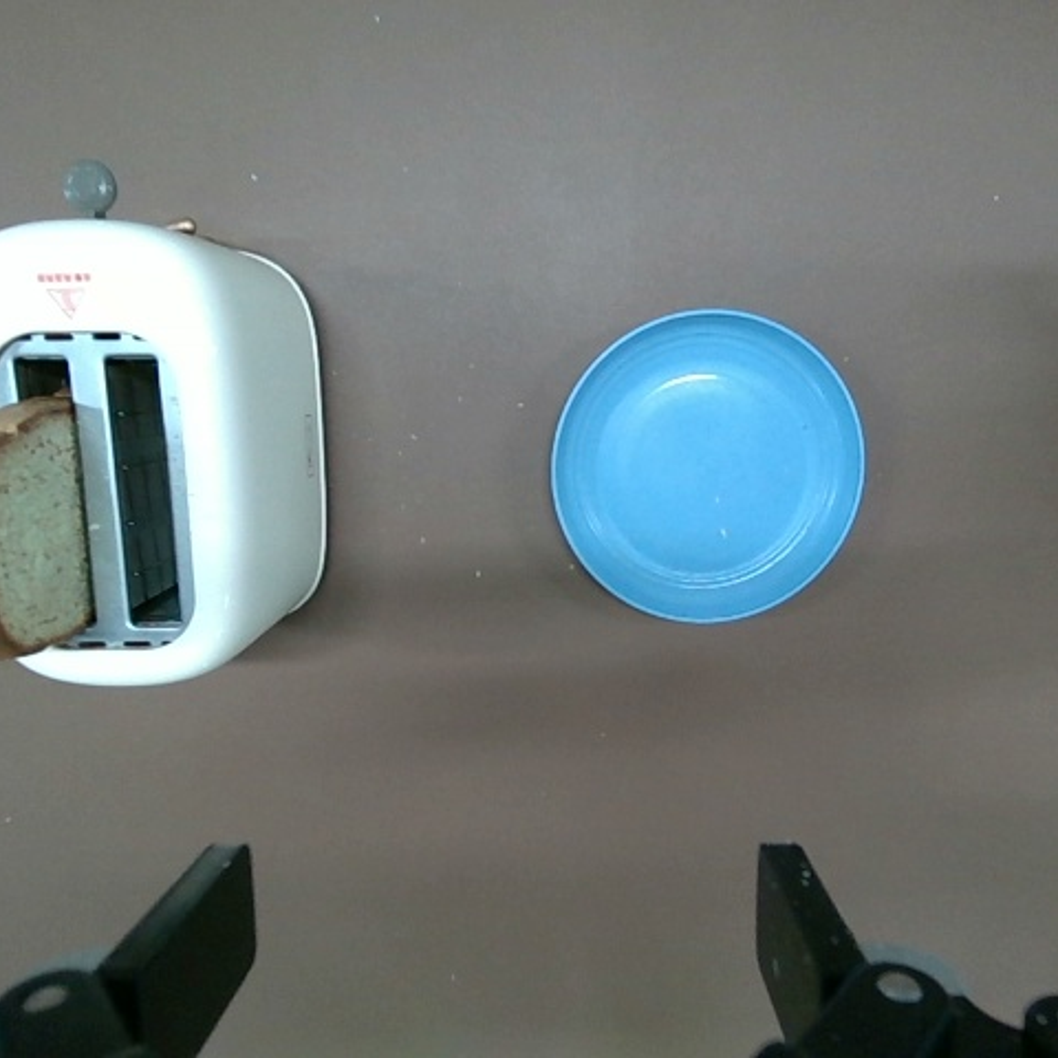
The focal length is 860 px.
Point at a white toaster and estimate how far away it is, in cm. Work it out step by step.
Position in the image: (175, 336)
Endpoints: (125, 224), (155, 682)
Apparent size = √((155 − 125)² + (682 − 224)²) = 459 px
Physical size ≈ 21.3 cm
Depth = focal length × physical size / apparent size = 860 × 21.3 / 459 = 39.9 cm
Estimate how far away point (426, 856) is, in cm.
60.7
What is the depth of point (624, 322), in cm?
54.2
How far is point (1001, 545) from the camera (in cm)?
57.2
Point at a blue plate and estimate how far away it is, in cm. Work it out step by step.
Position in the image: (710, 439)
Endpoints: (707, 311), (707, 622)
Apparent size = 622 − 311 = 311 px
Physical size ≈ 19.7 cm
Depth = focal length × physical size / apparent size = 860 × 19.7 / 311 = 54.5 cm
